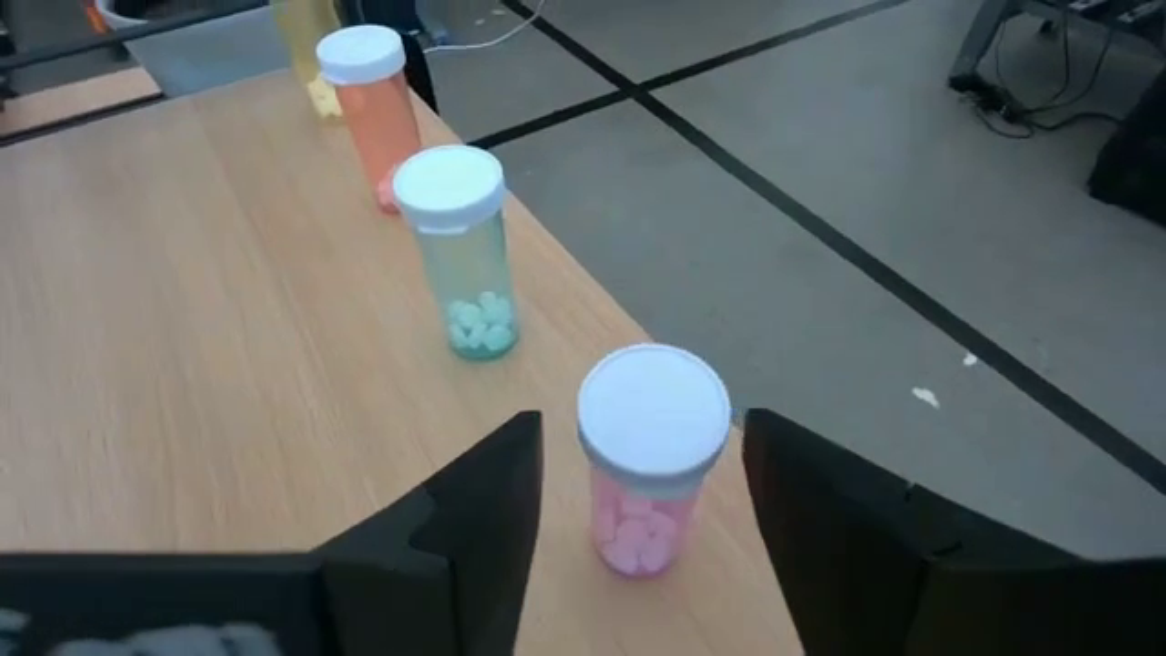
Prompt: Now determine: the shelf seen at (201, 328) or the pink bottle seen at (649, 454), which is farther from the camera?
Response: The shelf, it's more distant.

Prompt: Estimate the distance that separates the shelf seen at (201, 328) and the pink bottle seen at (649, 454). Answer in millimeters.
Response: About 172 mm, straight-line.

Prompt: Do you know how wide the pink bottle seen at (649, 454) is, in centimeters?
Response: The pink bottle seen at (649, 454): about 2.1 cm.

